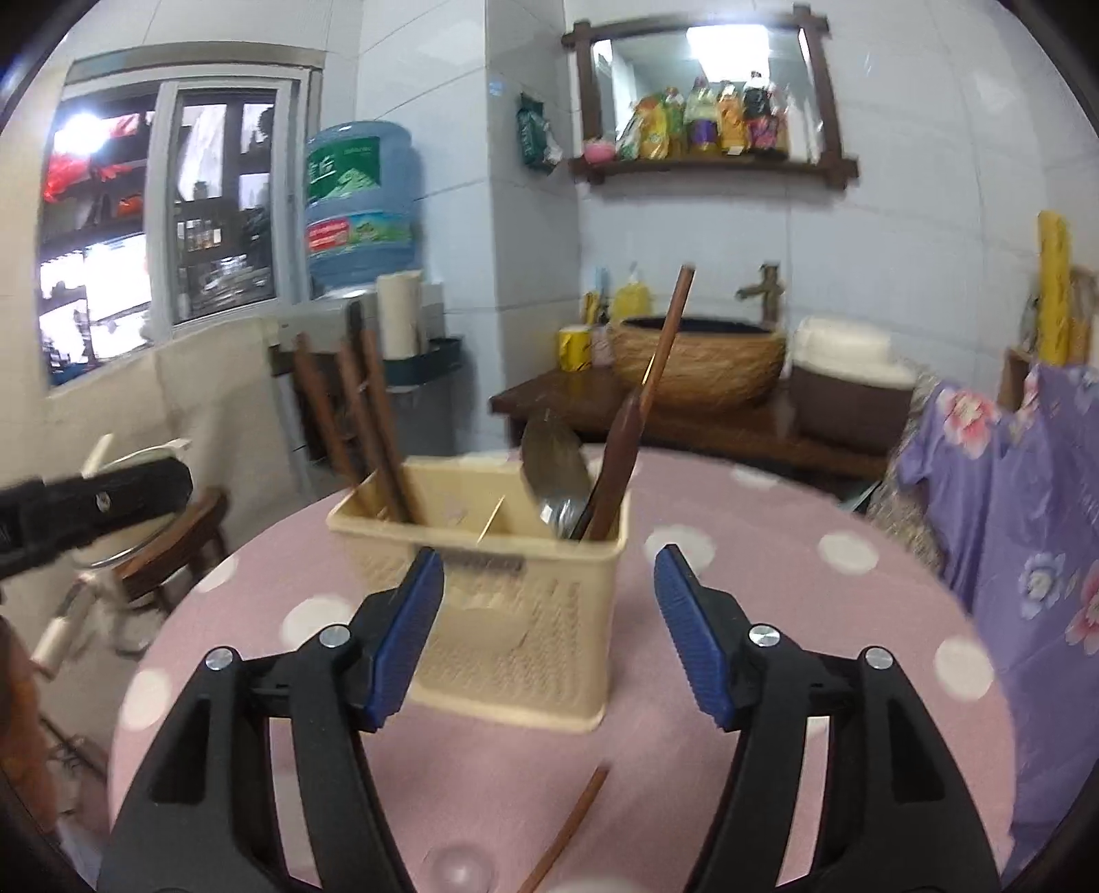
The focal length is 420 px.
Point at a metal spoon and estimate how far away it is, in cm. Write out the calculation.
Position in the image: (555, 469)
Opposite edges: (527, 482), (586, 464)
Apparent size = sqrt((586 - 527)^2 + (482 - 464)^2) = 62 px
True size: about 3.3 cm
Distance from the camera = focal length * true size / apparent size = 420 * 3.3 / 62 = 22.4 cm
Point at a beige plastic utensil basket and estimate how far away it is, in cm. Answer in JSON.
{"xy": [520, 634], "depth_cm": 18.8}
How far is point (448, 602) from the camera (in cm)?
18.8
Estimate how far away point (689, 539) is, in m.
0.41
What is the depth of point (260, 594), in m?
0.33
